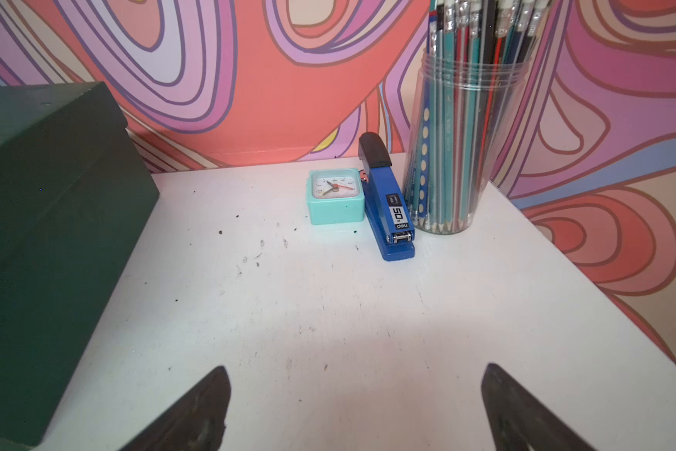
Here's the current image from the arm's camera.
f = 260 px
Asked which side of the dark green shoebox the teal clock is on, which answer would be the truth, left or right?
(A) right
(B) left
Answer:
A
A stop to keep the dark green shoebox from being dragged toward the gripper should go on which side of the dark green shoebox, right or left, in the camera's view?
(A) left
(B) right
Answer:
B
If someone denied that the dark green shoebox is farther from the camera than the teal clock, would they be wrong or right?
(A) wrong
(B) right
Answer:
B
